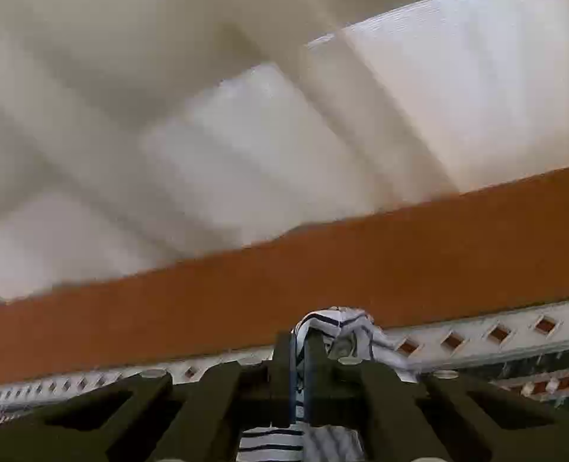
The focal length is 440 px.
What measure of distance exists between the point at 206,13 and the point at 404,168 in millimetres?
153

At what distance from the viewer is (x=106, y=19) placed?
0.22 metres

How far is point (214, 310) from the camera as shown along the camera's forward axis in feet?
1.06

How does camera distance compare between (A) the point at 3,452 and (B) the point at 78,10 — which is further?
(B) the point at 78,10

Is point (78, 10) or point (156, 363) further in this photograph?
point (156, 363)

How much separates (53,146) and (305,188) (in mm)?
190

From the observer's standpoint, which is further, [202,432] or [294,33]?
[294,33]

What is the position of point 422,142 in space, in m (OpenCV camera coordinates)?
(0.084, -0.054, 0.258)

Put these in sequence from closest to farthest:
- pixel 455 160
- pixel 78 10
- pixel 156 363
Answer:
pixel 78 10 → pixel 455 160 → pixel 156 363

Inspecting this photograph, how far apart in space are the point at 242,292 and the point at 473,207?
0.17 meters

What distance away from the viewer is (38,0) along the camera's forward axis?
205 mm

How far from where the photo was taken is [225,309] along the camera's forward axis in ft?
1.04

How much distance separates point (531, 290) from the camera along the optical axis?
202 mm

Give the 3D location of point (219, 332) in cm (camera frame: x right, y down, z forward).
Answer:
(-4.6, 7.1, 30.4)

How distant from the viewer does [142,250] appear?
380 mm

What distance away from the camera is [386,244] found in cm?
28.0

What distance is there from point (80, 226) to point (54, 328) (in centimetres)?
14.8

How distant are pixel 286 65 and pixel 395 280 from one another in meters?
0.14

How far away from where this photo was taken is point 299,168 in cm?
28.8

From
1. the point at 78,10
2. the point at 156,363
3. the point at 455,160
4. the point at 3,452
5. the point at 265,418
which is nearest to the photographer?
the point at 3,452

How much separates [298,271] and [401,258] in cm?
7.5

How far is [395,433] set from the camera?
0.06 meters

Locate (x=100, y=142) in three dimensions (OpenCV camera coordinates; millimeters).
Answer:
(-129, -62, 288)
